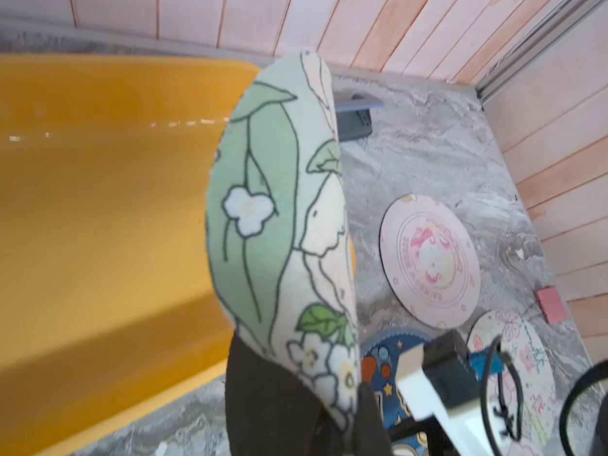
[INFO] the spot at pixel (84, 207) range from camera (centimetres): 30.0
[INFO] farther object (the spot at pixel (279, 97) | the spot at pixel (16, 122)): spot at pixel (16, 122)
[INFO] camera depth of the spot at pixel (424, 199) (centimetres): 45.3
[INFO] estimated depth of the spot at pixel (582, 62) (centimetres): 47.5
